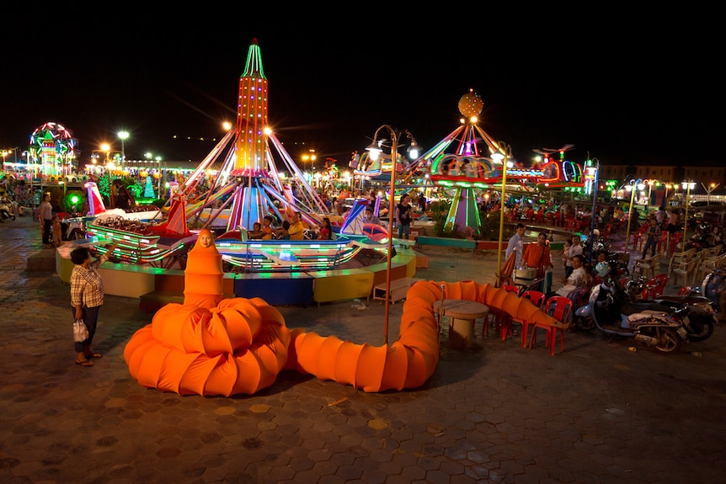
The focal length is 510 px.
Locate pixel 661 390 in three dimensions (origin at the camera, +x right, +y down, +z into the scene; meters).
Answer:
(3.42, 1.71, 5.84)

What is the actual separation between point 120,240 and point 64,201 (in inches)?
495

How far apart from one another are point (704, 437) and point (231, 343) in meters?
4.61

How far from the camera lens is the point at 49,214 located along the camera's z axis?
14.7m

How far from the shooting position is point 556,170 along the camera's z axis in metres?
17.5

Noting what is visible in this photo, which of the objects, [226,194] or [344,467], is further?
[226,194]

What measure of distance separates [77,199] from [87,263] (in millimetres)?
16775

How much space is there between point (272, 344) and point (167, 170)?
1950 inches

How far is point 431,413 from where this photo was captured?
5055 millimetres

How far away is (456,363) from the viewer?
6.53 m

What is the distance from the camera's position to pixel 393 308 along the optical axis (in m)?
9.20

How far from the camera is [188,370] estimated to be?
5.11 meters

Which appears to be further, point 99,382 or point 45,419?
point 99,382

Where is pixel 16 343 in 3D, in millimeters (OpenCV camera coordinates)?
(-4483, 1307, 6586)

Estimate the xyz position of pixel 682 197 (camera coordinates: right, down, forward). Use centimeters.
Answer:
(3333, -465, 5309)

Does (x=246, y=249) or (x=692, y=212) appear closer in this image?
(x=246, y=249)

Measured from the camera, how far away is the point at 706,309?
25.0 feet

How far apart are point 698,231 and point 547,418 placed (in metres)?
25.0

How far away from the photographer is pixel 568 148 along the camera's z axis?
1410 centimetres

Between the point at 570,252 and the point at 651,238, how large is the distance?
7.28 m

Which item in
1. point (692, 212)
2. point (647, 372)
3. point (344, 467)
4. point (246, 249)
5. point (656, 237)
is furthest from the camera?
point (692, 212)

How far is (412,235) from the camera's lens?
1838 cm

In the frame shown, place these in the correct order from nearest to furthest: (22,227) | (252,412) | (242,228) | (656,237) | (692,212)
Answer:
(252,412), (242,228), (656,237), (22,227), (692,212)
